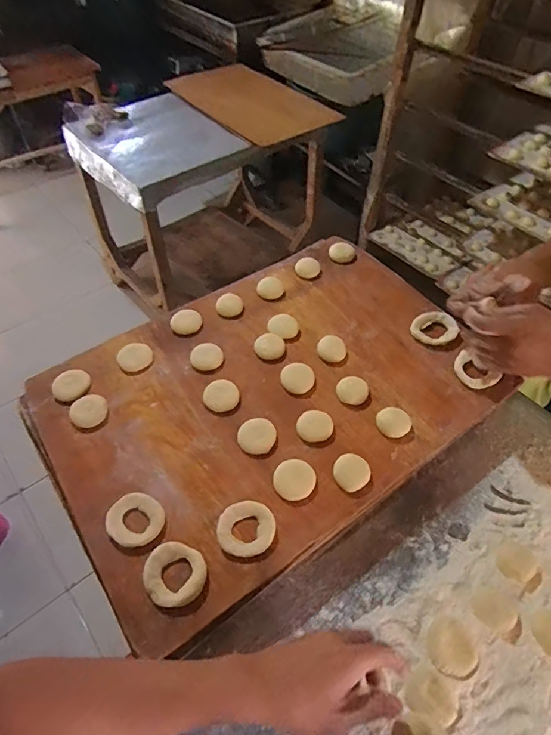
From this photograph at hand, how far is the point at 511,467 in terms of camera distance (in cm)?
62.5

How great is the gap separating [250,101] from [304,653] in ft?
6.12

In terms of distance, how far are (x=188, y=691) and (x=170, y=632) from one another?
8.2 cm

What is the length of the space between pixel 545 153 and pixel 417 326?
3.577 ft

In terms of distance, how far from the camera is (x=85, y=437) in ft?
1.97

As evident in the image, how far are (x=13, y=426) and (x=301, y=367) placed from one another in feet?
5.25

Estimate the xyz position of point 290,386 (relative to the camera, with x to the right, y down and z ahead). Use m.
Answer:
(0.021, 0.027, 0.631)

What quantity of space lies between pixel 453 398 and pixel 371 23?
2.22 metres

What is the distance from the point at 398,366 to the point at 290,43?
202.4 cm

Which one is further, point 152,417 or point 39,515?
point 39,515

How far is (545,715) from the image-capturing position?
1.453 feet

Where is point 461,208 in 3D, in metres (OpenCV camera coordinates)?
(0.917, -0.782, 2.202)

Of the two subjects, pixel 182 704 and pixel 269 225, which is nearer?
pixel 182 704

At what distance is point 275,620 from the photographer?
51.4 cm

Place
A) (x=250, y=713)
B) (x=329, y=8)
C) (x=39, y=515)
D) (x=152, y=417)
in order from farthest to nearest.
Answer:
(x=329, y=8) → (x=39, y=515) → (x=152, y=417) → (x=250, y=713)

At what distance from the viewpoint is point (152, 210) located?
1511mm

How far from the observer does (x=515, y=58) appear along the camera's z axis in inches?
69.79

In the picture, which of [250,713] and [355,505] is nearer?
[250,713]

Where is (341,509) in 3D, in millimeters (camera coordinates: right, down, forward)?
(79, 170, 535)

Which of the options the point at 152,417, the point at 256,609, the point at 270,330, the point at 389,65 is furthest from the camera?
the point at 389,65

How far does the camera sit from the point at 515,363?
0.57 m

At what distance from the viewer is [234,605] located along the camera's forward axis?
47.8 cm

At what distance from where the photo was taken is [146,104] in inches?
72.65
